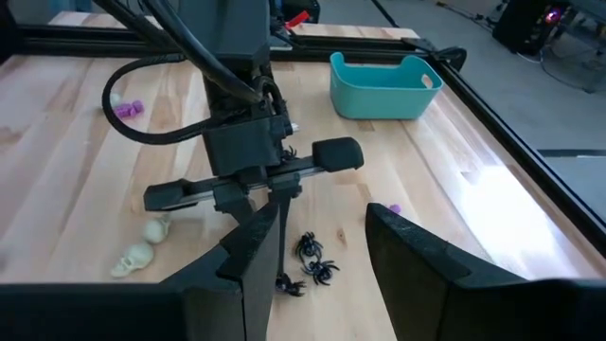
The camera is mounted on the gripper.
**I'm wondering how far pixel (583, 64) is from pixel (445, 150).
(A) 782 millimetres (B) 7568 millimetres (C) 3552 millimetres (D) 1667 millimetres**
C

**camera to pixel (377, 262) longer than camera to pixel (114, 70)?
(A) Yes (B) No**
B

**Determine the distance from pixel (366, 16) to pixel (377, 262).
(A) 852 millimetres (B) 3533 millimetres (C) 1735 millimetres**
B

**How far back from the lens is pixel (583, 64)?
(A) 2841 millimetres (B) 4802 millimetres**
A

